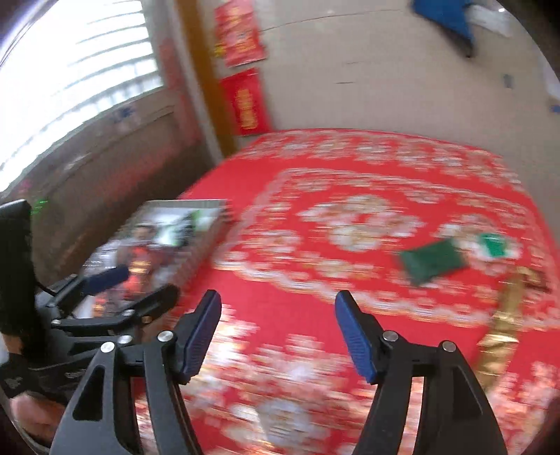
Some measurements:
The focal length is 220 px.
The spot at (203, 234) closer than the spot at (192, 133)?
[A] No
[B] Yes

[B]

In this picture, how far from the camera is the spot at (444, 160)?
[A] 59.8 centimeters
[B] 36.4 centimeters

[B]

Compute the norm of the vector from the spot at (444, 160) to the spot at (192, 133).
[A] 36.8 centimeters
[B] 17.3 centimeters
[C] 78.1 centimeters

[C]

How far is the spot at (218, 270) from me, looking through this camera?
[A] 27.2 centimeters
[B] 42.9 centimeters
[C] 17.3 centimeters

[A]

